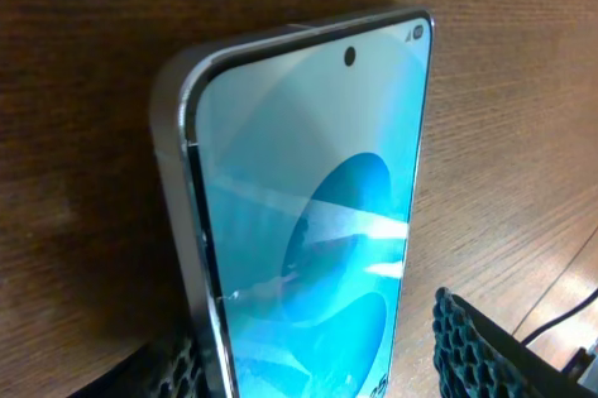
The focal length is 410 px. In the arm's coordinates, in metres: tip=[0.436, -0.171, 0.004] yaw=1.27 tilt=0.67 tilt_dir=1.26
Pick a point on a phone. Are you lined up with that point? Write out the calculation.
Phone: pixel (286, 108)
Where the gripper would land if lowered straight down: (321, 309)
Offset right in the picture ≈ -0.009 m
Offset up in the picture ≈ 0.052 m
Picture right, in the arm's axes = (cos(yaw), sin(yaw)) = (cos(1.27), sin(1.27)) = (0.296, 0.955)
Picture up, in the arm's axes = (-sin(yaw), cos(yaw)) = (-0.955, 0.296)
Move = offset right × picture right + offset up × picture up = -0.009 × (0.296, 0.955) + 0.052 × (-0.955, 0.296) = (-0.052, 0.007) m
Goal = tip + move = (0.436, -0.171) + (-0.052, 0.007) = (0.384, -0.164) m
Distance to move = √((-0.052)² + 0.007²) = 0.052 m
Lined up (within 0.02 m)? 0.052 ≥ 0.02, so no
